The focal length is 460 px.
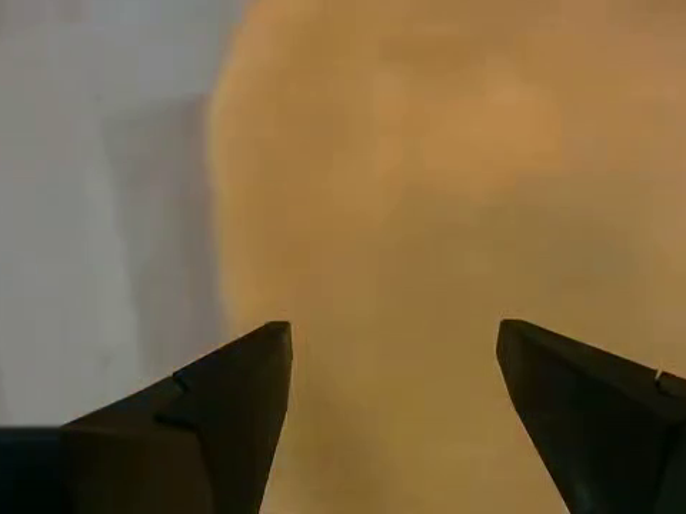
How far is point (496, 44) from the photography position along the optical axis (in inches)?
5.87

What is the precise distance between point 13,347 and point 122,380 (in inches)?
1.69

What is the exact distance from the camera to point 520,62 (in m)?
0.147

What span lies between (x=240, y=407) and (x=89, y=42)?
16.5 cm

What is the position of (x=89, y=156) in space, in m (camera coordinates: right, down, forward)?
(-0.089, -0.035, 0.161)

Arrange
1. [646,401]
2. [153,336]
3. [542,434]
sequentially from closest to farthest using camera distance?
[646,401]
[542,434]
[153,336]

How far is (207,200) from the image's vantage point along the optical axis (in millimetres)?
149

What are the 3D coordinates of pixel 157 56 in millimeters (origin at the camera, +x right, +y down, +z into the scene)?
(-67, -72, 165)

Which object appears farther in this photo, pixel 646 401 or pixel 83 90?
pixel 83 90

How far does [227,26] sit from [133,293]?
9.8 cm

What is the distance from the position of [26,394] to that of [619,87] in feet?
0.681

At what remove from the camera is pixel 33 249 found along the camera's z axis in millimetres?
157

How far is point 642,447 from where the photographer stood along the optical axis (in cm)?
6.4

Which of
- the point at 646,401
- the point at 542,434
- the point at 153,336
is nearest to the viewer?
the point at 646,401

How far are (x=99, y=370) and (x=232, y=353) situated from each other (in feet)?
0.269

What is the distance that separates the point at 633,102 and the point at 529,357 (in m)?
0.095

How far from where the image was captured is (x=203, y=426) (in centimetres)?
6.0

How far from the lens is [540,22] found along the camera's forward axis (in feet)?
0.470

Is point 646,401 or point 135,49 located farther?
point 135,49

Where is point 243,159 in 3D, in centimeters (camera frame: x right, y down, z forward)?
(-3.3, -3.2, 15.3)

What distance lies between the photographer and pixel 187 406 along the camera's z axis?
6.3 cm

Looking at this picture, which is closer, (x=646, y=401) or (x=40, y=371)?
(x=646, y=401)

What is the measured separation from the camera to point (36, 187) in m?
0.162
